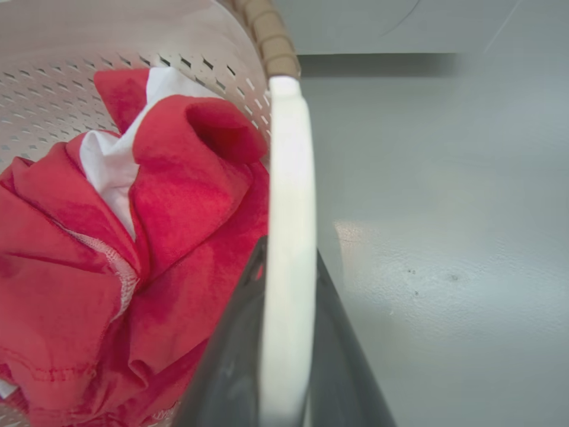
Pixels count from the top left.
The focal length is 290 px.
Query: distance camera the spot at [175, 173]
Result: 16.3 centimetres.
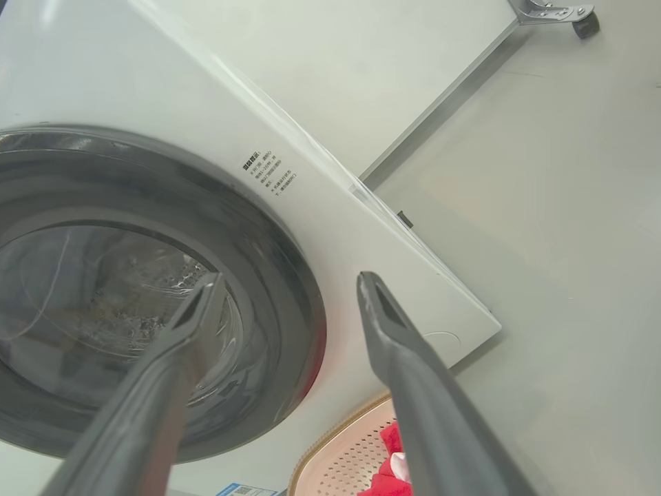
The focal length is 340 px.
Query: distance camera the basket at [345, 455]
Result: 50.6 centimetres.
